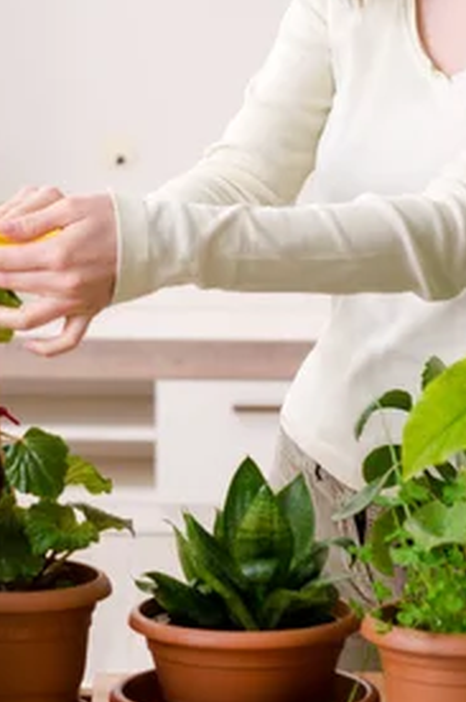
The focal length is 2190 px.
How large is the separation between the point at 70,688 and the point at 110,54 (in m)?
3.48

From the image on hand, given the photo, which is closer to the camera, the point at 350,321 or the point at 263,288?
the point at 263,288

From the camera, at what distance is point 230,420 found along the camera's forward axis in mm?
4499

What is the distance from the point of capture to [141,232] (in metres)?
1.54

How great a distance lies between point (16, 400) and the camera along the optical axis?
4832 mm

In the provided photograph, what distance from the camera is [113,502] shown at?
4.49 m

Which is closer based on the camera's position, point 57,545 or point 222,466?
point 57,545

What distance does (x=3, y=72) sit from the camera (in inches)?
190

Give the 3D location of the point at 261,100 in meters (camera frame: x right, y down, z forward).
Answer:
(0.03, -0.24, 2.08)

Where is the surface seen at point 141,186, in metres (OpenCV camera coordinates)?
(-0.20, -0.37, 4.86)

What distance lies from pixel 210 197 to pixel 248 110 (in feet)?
0.49

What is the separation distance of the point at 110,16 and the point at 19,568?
350 centimetres

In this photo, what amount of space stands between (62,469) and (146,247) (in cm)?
18

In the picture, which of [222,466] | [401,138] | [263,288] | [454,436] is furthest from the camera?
[222,466]

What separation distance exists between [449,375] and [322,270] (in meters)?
0.38

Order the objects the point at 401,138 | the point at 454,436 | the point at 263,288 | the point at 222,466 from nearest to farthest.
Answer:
the point at 454,436 → the point at 263,288 → the point at 401,138 → the point at 222,466

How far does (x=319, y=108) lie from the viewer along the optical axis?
208 centimetres

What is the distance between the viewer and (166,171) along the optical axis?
4855 mm

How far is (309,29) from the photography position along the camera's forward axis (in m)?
2.05

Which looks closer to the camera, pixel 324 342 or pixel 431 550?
pixel 431 550

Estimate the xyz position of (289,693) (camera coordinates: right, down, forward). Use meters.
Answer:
(0.04, 0.22, 1.43)

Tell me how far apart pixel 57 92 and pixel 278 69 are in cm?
282

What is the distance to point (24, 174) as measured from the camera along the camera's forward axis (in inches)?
192
